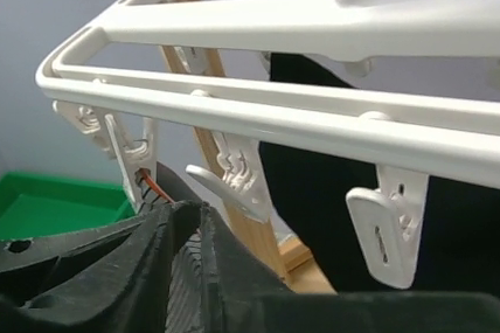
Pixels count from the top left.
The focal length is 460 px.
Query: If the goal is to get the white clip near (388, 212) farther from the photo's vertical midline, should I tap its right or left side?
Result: Left
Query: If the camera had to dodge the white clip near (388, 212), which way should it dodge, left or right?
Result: Left
